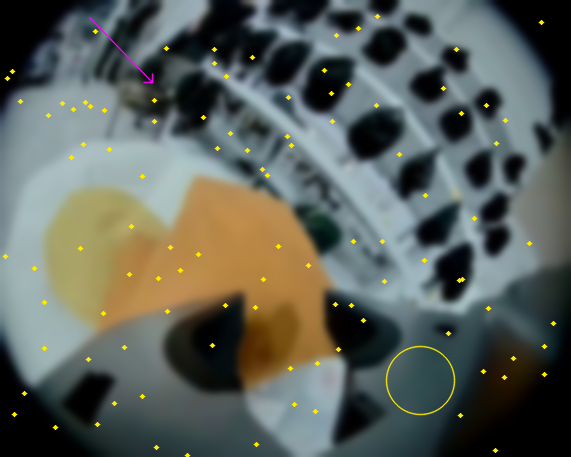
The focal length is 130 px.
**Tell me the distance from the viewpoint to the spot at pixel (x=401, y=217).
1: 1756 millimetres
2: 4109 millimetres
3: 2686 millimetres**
3

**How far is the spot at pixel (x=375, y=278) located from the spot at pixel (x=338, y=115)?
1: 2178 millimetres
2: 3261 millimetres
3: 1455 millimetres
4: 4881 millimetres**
3

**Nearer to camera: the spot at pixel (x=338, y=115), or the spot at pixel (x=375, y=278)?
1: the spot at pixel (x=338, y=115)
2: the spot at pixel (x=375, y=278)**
1

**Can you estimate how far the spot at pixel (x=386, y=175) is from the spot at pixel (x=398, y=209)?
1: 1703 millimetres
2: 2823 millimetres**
2

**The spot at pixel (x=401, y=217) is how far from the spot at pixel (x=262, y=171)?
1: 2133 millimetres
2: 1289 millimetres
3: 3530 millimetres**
3

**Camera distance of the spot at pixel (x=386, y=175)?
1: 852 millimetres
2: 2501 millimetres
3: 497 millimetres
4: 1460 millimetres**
1

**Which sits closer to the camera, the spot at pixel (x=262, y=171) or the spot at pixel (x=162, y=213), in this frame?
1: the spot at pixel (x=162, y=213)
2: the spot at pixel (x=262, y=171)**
1

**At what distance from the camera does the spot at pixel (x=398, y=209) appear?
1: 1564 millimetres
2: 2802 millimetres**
2

